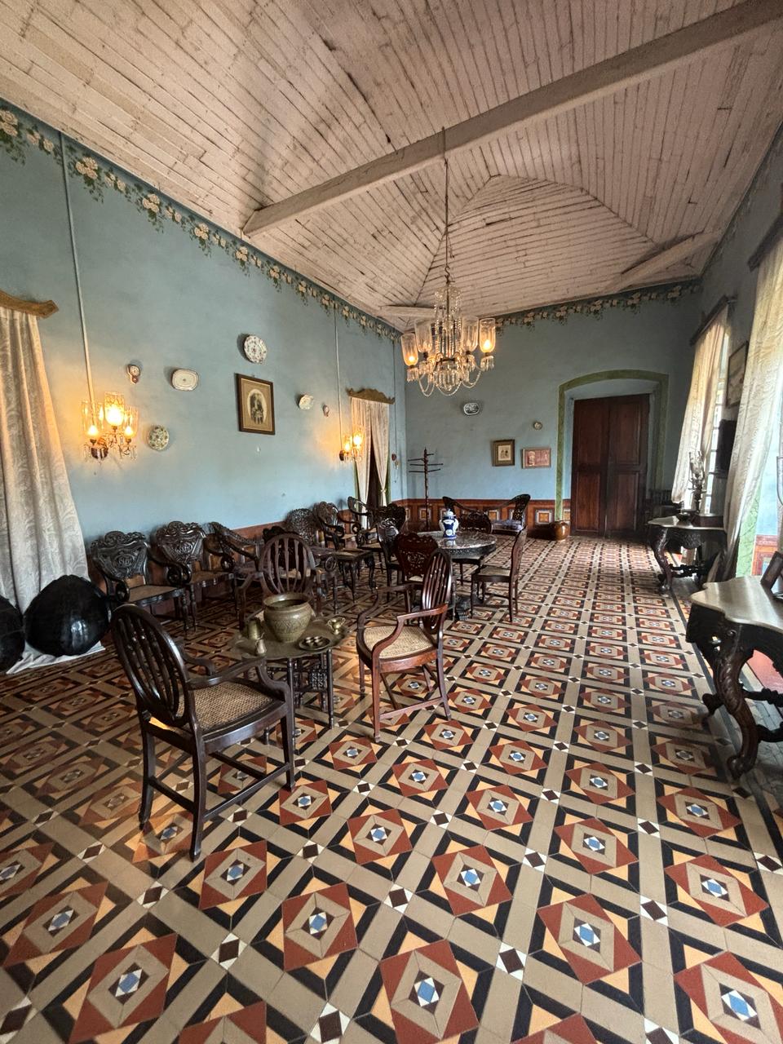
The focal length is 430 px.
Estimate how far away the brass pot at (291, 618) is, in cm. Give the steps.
Opposite edges: (262, 613), (314, 613)
Physical span ≈ 26.1 cm
Span in pixels = 314 - 262 = 52 px
Distance from the camera = focal length × physical span / span in pixels = 430 × 26.1 / 52 = 215.8 cm
